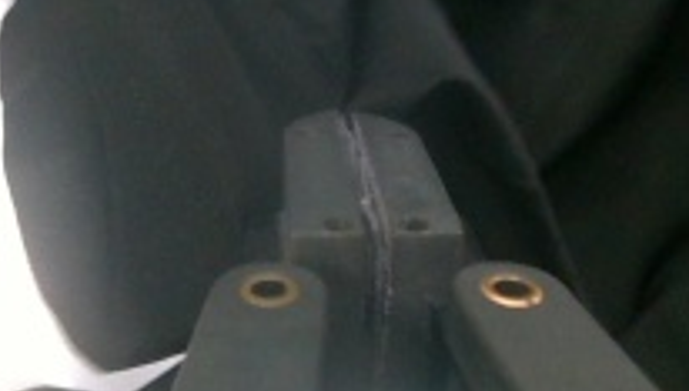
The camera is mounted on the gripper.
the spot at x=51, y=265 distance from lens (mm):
149
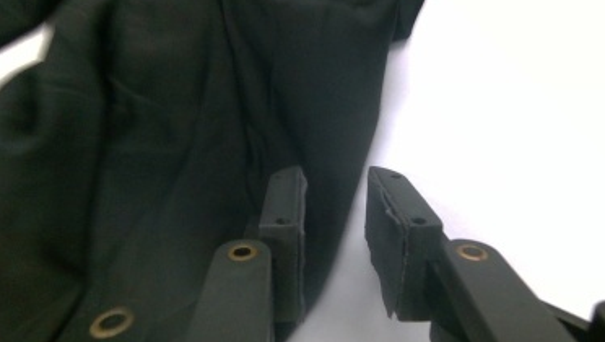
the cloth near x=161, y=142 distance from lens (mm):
144
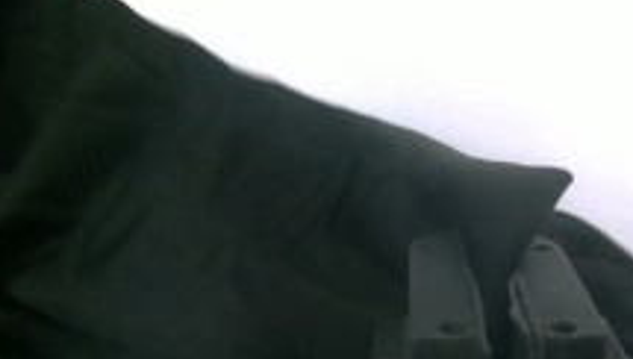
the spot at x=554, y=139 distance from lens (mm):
218
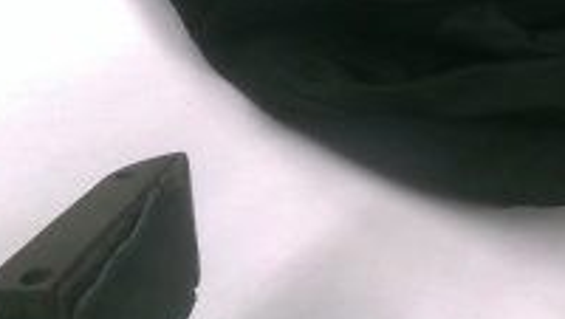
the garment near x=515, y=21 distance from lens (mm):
171
